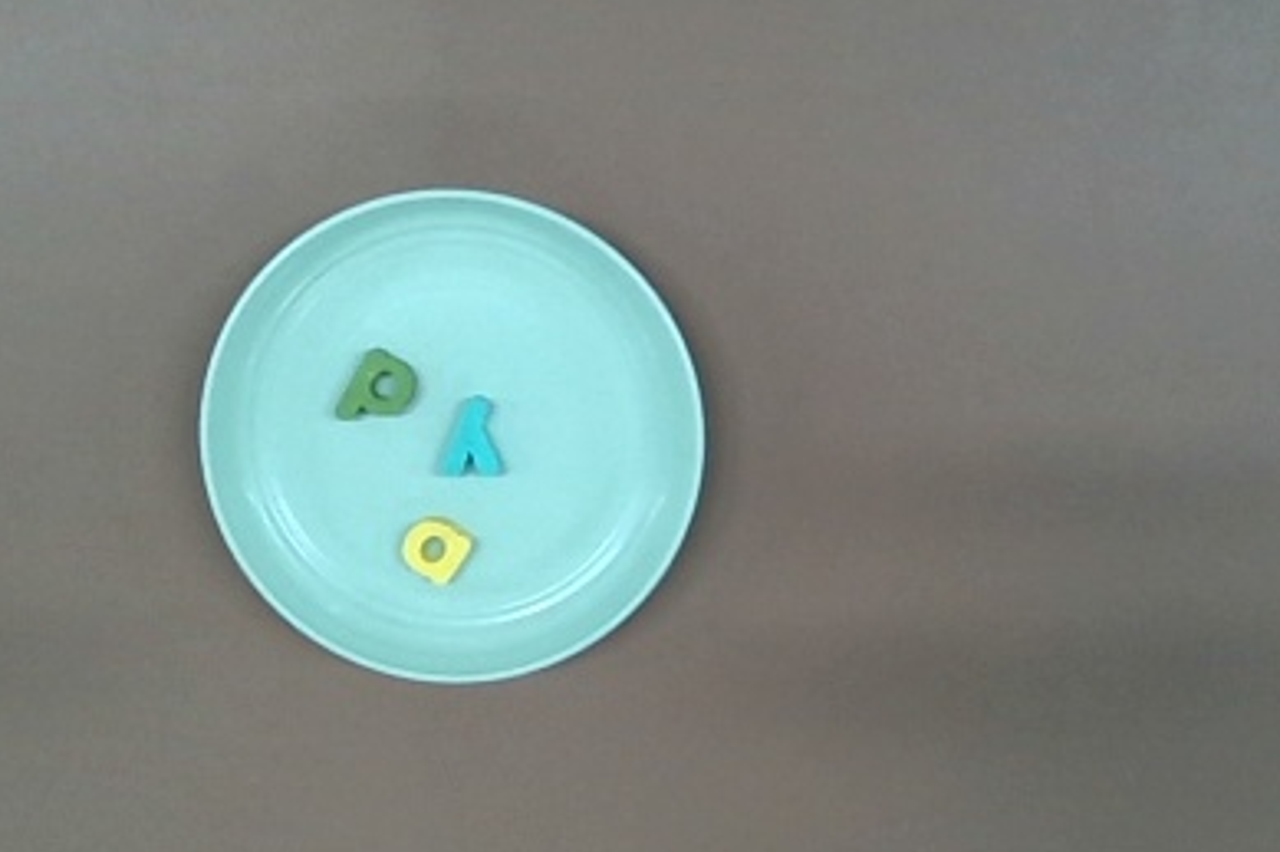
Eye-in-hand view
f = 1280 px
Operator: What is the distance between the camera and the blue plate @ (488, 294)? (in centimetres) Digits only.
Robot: 50.8
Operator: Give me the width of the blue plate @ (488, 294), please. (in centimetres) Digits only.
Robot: 19.7
